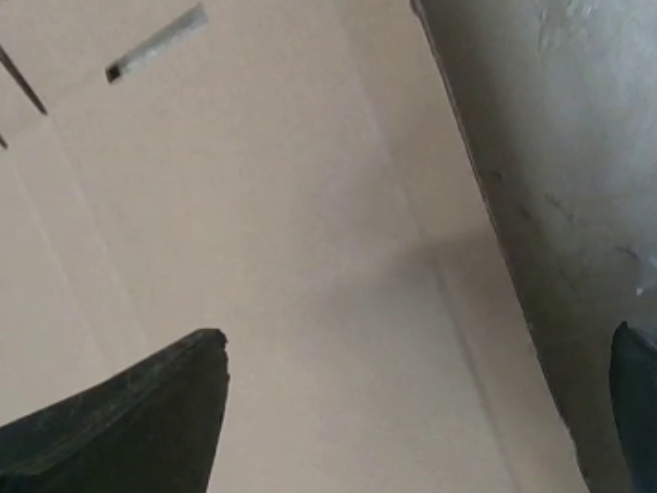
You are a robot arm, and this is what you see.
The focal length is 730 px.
distance between the surface at column 432, row 322 and the surface at column 298, row 353 - 1.9 inches
depth of the surface at column 567, row 244 - 5.8 inches
closer one (the surface at column 432, row 322, the surface at column 139, row 32) - the surface at column 432, row 322
the surface at column 298, row 353 farther than the surface at column 296, row 32 by - 1.5 inches
camera depth of the surface at column 329, row 65 - 6.6 inches
